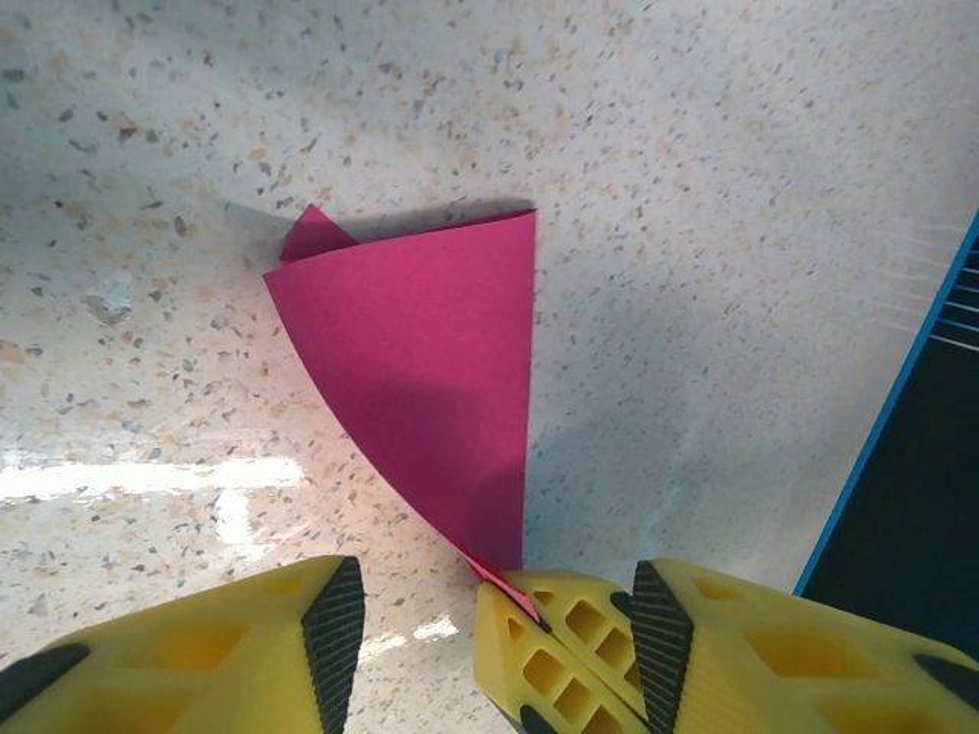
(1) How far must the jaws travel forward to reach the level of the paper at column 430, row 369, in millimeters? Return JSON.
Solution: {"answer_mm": 85}
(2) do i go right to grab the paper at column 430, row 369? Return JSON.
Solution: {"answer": false}
